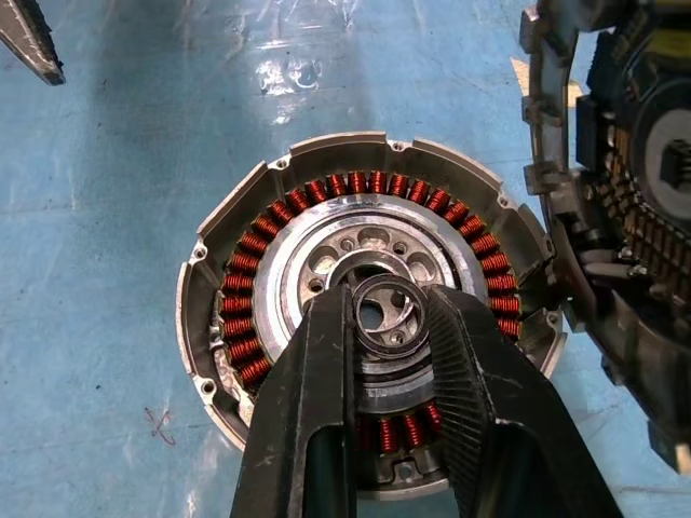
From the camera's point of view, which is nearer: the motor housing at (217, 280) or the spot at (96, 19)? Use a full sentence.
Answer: Weighing the motor housing at (217, 280) against the spot at (96, 19) for camera distance, the nearer is the motor housing at (217, 280).
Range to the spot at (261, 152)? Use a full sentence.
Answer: Seen from the camera, the spot at (261, 152) lies at a depth of 16.1 cm.
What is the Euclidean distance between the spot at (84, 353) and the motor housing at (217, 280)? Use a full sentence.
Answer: The real-world distance between the spot at (84, 353) and the motor housing at (217, 280) is approximately 5.5 cm.
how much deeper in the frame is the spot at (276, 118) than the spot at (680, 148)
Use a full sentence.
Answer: Measured from the camera, the spot at (276, 118) sits behind the spot at (680, 148) by 10.0 cm.
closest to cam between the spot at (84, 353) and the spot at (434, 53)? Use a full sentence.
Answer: From the camera's viewpoint, the closer of the spot at (84, 353) and the spot at (434, 53) is the spot at (84, 353).
